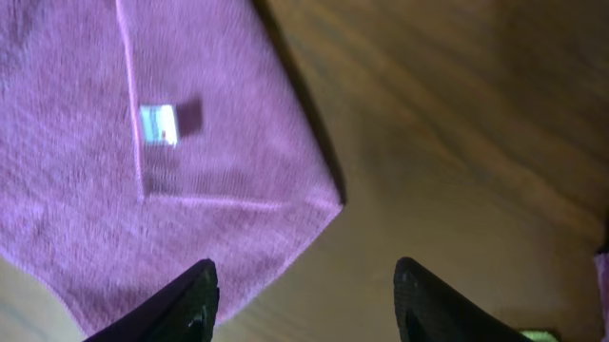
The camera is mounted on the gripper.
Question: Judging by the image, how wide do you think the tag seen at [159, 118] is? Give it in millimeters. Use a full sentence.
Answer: The true width of the tag seen at [159, 118] is 22 millimeters.

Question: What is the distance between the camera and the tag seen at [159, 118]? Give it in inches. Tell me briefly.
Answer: The tag seen at [159, 118] sits 7.5 inches from the camera.

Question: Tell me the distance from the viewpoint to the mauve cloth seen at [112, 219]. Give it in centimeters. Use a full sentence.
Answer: The depth of the mauve cloth seen at [112, 219] is 20.3 centimeters.

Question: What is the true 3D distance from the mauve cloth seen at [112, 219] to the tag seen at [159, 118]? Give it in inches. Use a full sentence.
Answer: distance from the mauve cloth seen at [112, 219] to the tag seen at [159, 118] is roughly 3.0 inches

